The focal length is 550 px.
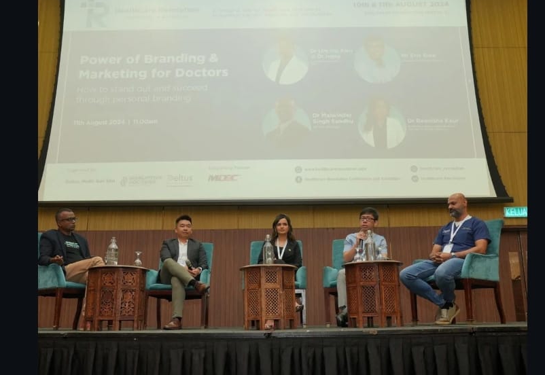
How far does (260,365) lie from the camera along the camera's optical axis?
2.76 m

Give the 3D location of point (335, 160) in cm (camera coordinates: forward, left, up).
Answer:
(556, -63, 27)

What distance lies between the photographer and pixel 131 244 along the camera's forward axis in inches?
222

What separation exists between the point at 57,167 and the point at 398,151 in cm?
344

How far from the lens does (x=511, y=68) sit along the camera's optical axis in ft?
20.1

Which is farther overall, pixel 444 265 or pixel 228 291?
pixel 228 291

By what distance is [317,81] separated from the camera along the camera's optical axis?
5780 mm

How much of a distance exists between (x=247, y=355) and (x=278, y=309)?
0.66 metres

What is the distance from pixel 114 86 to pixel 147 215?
1375 mm

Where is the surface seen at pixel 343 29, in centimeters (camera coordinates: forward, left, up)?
(592, -75, 166)

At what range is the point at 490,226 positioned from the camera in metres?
4.19

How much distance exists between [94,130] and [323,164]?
2344 mm

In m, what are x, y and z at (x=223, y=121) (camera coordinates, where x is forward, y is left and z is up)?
(5.69, 0.49, 0.67)

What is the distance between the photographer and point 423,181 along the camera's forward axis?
218 inches

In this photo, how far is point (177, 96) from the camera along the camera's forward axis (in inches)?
226

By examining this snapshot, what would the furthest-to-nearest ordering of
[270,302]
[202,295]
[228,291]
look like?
[228,291], [202,295], [270,302]

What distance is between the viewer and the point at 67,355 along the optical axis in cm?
284

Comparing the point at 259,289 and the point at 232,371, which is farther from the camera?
the point at 259,289

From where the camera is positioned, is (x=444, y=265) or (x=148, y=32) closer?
(x=444, y=265)

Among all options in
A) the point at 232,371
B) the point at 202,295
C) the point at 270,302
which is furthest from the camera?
the point at 202,295

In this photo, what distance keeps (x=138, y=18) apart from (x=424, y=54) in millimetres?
3039

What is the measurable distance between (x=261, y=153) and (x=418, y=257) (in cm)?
191

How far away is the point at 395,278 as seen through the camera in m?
3.54
